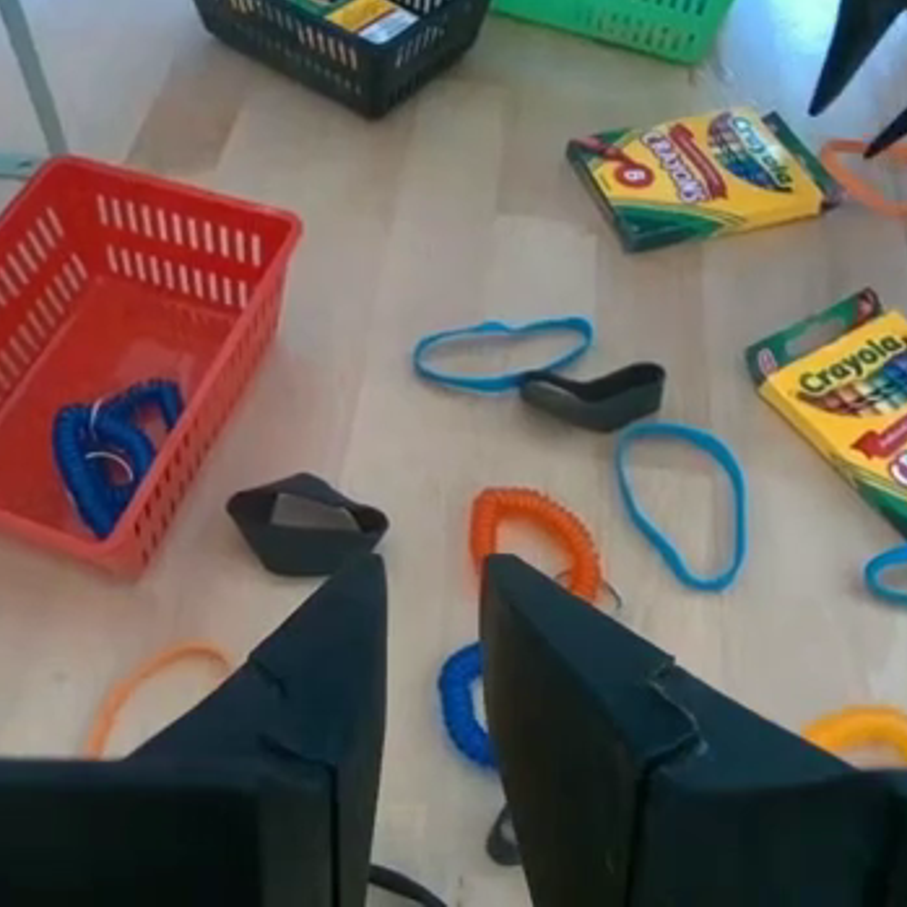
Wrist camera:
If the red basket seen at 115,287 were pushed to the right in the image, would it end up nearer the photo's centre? yes
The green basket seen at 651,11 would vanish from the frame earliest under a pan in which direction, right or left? left
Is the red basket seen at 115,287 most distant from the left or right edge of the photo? right
